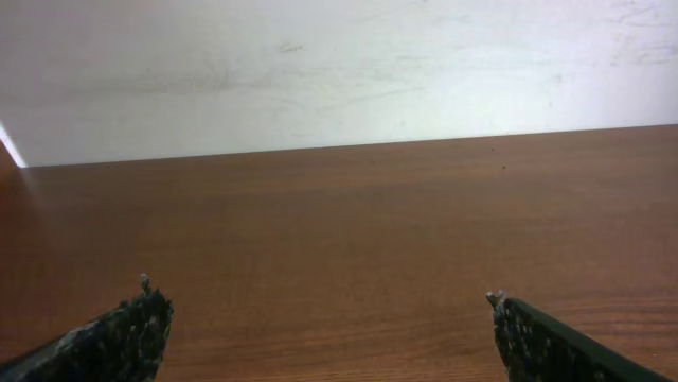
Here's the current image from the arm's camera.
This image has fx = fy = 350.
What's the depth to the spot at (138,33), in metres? It's 0.527 m away.
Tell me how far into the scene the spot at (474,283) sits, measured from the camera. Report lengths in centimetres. Roughly 32.5 cm.
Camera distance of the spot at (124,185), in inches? It's 21.4 in away.
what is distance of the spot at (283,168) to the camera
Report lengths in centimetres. 56.4 cm or so.
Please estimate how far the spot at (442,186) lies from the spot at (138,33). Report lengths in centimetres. Somewhere around 51.5 cm.
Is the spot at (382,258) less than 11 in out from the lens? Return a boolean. False
